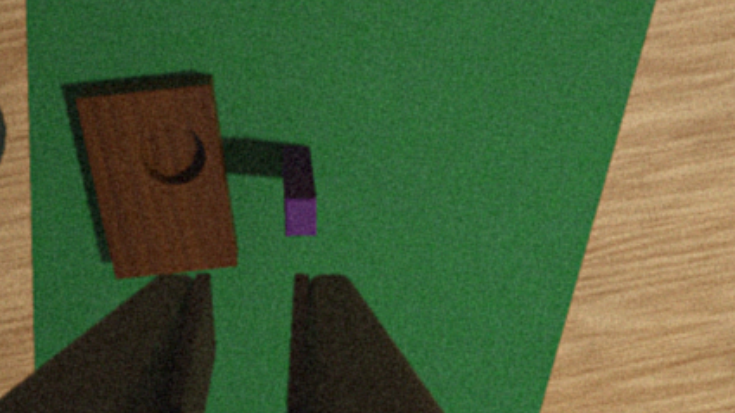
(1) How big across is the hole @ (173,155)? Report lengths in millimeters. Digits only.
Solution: 28
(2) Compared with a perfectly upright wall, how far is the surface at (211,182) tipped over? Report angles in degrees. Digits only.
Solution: 90
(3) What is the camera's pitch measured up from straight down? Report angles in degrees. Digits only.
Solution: 26
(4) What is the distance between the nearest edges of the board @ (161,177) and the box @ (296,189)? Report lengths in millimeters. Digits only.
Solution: 25
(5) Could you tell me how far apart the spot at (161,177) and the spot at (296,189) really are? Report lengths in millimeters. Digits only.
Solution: 70
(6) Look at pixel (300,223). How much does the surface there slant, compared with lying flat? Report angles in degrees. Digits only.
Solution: 0
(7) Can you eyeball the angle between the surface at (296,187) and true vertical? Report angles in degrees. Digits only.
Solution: 0
